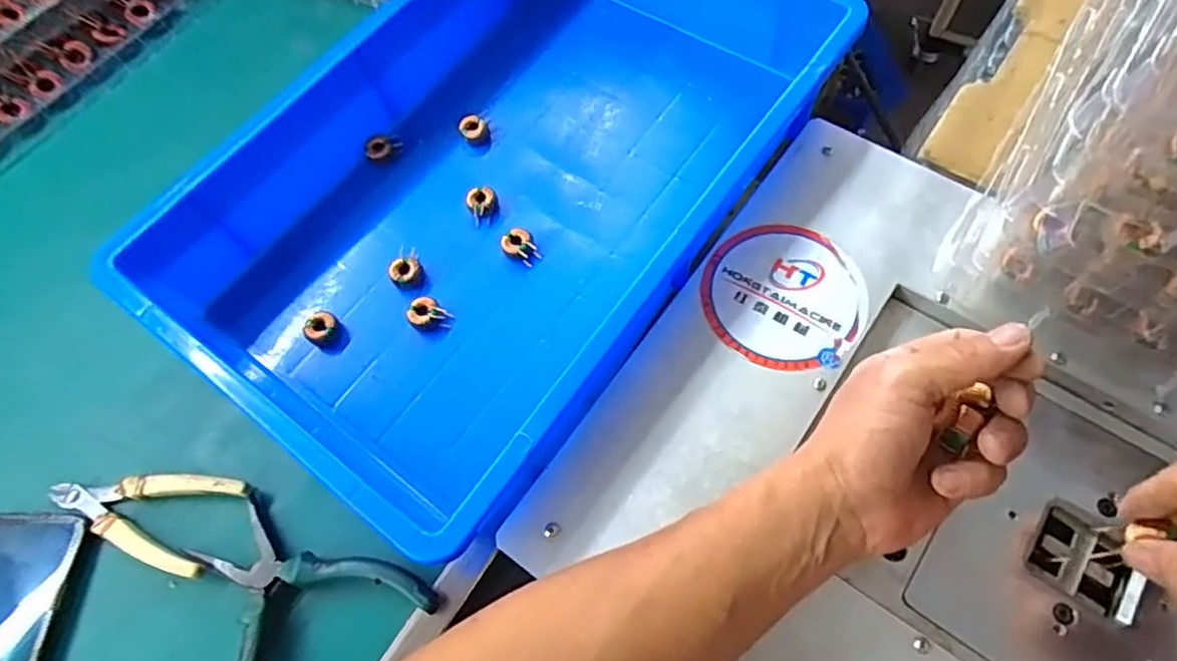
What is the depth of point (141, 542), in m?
0.391
